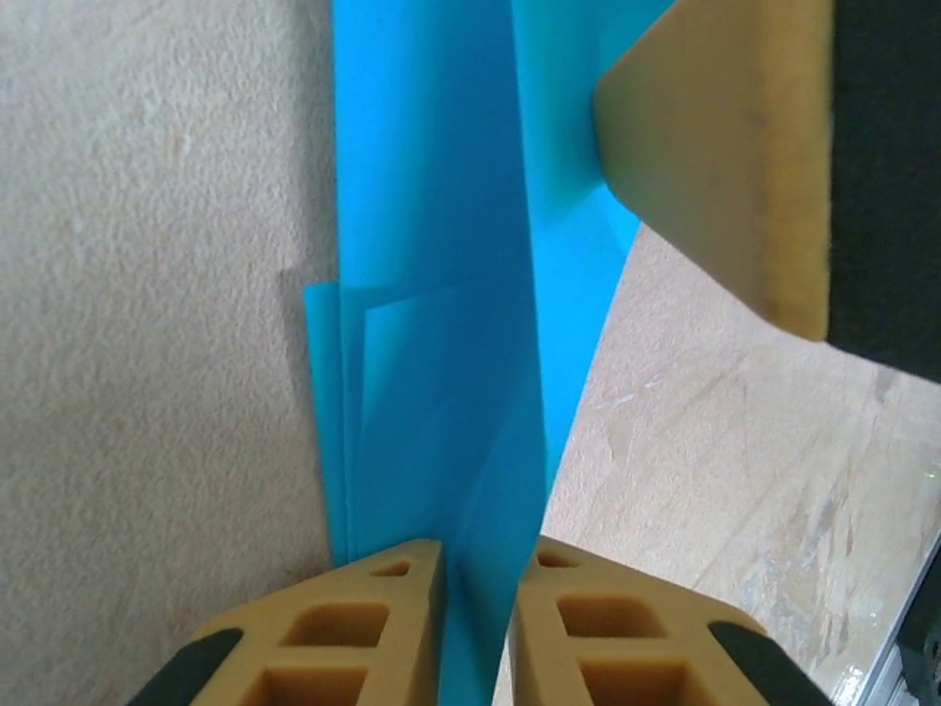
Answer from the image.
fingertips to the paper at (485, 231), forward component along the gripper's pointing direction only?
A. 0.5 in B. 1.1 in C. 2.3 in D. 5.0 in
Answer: A. 0.5 in
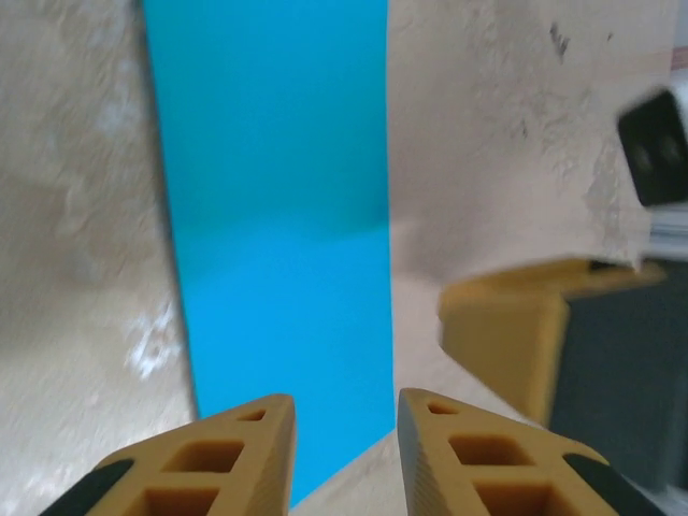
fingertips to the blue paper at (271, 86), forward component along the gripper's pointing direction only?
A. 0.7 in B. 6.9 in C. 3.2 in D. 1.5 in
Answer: C. 3.2 in
